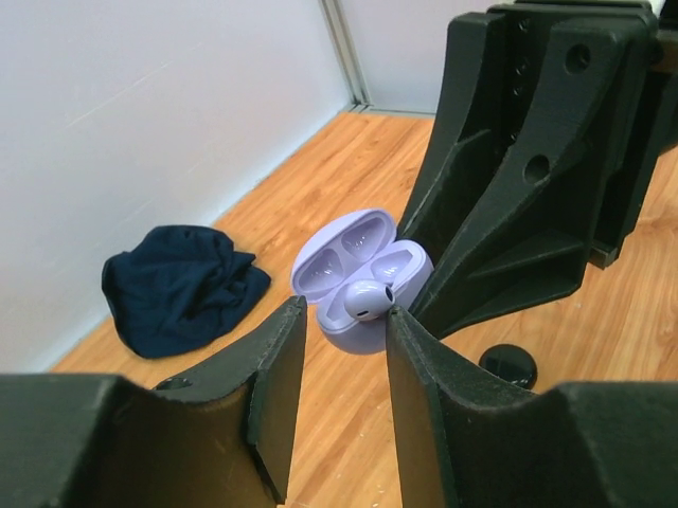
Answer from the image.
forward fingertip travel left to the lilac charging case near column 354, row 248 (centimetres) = 2.4
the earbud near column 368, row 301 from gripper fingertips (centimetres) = 1.2
